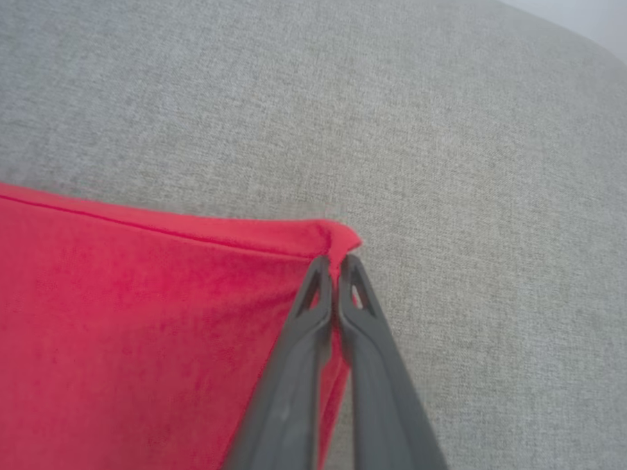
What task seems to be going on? The gripper seems to be grasping a red cloth by its corner, perhaps to move or fold it.
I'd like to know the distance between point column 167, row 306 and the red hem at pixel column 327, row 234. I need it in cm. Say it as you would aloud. six centimetres
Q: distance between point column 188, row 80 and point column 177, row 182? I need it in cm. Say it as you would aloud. five centimetres
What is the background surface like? It is a plain grey surface with a fine, fabric-like texture.
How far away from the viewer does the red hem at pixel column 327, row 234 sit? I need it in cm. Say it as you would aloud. fourteen centimetres
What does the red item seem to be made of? It seems to be made of soft fabric.
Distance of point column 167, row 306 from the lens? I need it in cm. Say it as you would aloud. twelve centimetres
